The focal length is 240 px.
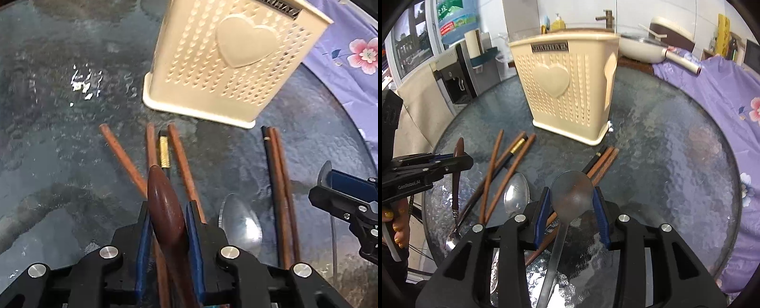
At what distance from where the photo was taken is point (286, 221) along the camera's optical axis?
0.204 meters

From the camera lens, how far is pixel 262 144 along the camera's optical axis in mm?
270

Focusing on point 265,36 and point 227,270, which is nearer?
point 227,270

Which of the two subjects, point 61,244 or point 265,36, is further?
point 265,36

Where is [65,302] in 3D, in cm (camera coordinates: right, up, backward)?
(-4.0, -5.1, -6.1)

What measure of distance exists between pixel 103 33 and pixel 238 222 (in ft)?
1.021

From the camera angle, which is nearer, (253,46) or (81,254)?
(81,254)

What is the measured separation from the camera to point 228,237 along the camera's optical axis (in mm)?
172

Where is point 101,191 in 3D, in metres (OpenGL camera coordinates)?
(-0.066, -0.029, -0.171)

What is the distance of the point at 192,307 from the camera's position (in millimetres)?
107

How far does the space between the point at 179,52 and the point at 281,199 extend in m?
0.166

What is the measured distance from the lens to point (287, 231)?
0.198 metres

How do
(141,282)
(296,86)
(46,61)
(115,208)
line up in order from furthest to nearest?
1. (296,86)
2. (46,61)
3. (115,208)
4. (141,282)

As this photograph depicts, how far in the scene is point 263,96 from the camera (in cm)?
24.1

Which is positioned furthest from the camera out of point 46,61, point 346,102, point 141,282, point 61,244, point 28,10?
point 346,102

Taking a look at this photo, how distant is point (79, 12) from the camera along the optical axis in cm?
33.0

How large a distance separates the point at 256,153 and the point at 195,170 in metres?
0.083

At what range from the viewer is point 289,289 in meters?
0.063

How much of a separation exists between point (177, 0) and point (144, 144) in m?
0.126

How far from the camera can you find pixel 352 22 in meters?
0.655

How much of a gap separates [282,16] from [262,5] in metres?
0.021

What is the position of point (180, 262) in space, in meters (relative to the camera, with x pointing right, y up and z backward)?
(-0.003, -0.050, -0.103)

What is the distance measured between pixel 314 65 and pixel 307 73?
204 millimetres
